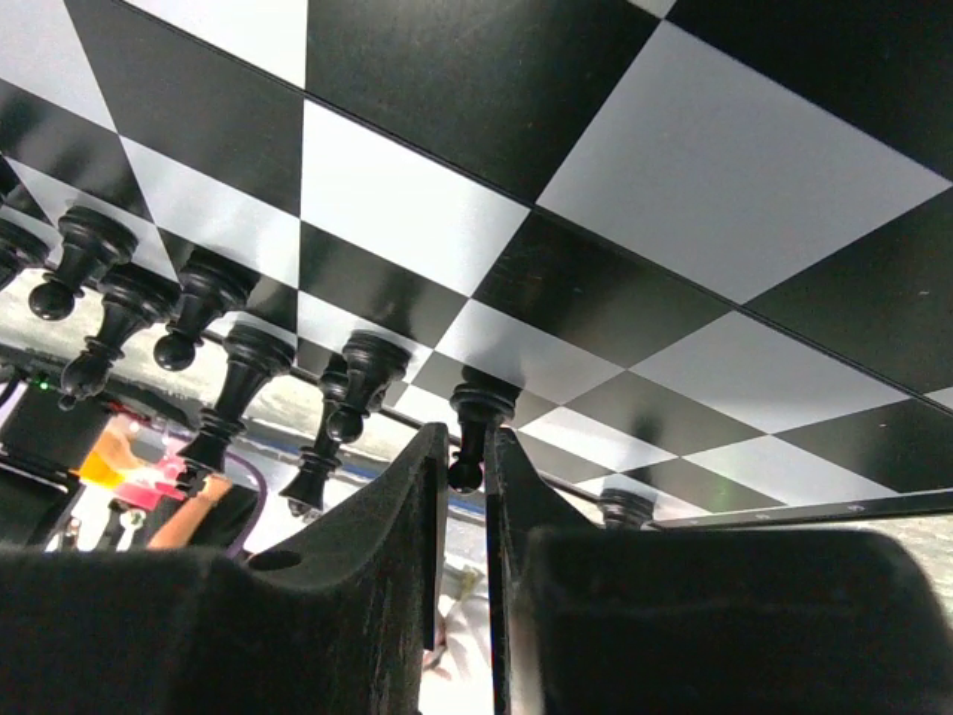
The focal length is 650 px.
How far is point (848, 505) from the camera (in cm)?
14.3
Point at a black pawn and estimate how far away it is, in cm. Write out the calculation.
Position in the image: (99, 246)
Opposite edges: (59, 319), (105, 216)
Span in pixels = √((105 − 59)² + (319 − 216)²) = 113 px
True span ≈ 2.4 cm
Depth = focal length × true span ÷ span in pixels = 650 × 2.4 ÷ 113 = 13.8 cm
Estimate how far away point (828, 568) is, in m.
0.033
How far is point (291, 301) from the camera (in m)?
0.146
